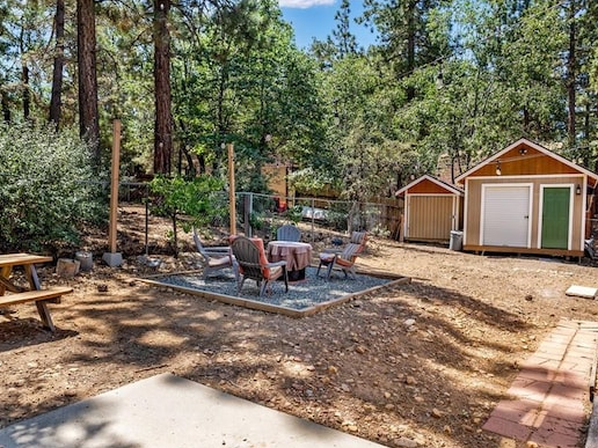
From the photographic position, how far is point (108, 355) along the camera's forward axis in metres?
3.85

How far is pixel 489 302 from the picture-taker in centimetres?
686

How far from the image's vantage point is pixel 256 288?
6604 mm

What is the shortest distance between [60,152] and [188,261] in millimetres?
2906

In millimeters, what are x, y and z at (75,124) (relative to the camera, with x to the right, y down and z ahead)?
(-9872, -4415, 19526)

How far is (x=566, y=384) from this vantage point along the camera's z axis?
369 cm

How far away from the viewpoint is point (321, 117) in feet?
51.9

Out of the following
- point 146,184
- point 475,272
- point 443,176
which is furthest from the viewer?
point 443,176

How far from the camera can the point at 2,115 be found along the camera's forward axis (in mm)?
18818

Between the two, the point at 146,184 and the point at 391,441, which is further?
the point at 146,184

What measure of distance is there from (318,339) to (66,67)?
19029 mm

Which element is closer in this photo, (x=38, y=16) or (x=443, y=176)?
(x=38, y=16)

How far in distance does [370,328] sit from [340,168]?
12.2 metres

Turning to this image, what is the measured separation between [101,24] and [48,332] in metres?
13.2

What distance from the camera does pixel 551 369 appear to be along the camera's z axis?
162 inches

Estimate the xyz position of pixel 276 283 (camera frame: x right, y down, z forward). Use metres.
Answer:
(-0.37, 0.99, 7.20)

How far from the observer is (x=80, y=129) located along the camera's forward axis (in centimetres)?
1059

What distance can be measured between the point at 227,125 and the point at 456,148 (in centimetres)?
1151

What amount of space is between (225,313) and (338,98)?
16.0 meters

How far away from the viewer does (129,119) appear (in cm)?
2090

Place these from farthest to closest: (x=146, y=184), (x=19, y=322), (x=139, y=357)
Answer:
(x=146, y=184) > (x=19, y=322) > (x=139, y=357)

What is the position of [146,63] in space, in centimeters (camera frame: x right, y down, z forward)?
(-578, -612, 1666)

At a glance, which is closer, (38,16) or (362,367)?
(362,367)
